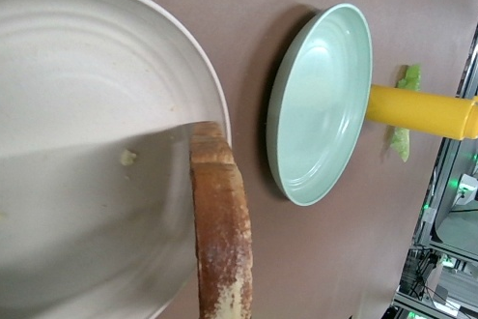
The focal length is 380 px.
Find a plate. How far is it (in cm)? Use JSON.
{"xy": [323, 82], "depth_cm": 39.2}
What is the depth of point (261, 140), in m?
0.340
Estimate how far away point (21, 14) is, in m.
0.148
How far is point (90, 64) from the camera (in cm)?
18.1
